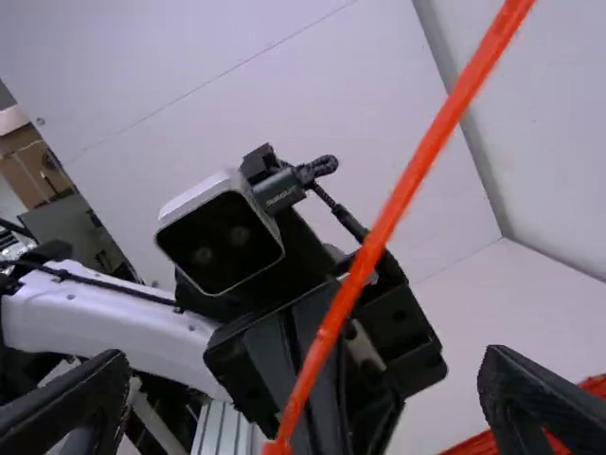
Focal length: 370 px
The estimated depth of the spot at column 468, row 261 from the camera is 84.1 cm.
Of the two, the spot at column 159, row 315 and the spot at column 296, row 438, the one nearest the camera is the spot at column 296, row 438.
A straight line from the spot at column 563, row 380 to the spot at column 468, row 261 would be 83.4 cm long.
